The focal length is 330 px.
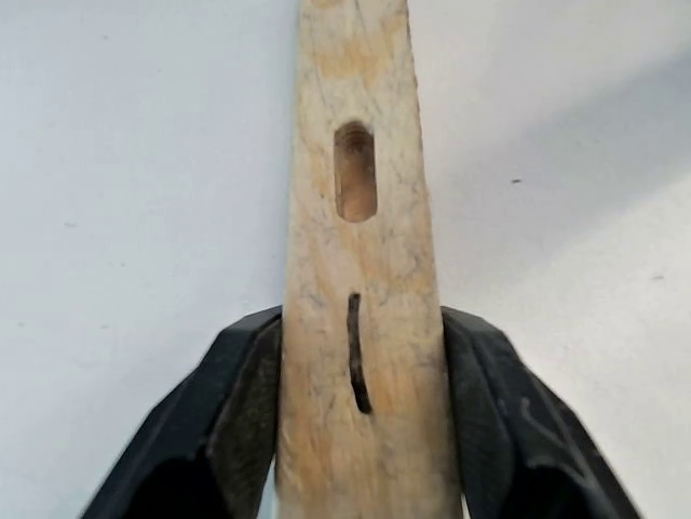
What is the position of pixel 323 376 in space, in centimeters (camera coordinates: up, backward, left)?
(-2.2, -7.8, 0.8)

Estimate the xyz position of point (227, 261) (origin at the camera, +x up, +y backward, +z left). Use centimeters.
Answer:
(0.8, -10.9, 4.3)

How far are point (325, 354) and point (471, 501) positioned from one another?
43 millimetres

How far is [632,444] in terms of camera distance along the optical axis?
0.09 m

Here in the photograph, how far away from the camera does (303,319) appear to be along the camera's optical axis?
82 millimetres

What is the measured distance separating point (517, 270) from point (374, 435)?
0.227ft

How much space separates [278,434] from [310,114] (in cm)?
8.9

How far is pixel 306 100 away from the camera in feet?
0.33

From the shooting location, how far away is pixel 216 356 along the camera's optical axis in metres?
0.07

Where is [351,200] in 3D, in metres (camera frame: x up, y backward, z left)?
(0.025, -0.097, 0.001)

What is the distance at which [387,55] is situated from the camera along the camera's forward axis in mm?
102

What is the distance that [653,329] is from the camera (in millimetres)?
102

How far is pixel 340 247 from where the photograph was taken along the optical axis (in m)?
0.09

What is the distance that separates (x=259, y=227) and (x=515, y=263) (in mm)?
86

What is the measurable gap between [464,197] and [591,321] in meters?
0.06

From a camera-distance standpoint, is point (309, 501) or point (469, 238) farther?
point (469, 238)

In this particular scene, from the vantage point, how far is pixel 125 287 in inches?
4.24

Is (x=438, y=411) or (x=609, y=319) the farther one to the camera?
(x=609, y=319)

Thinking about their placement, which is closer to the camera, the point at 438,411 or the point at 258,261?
the point at 438,411

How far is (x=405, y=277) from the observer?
83 mm

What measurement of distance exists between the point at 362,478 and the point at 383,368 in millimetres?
24
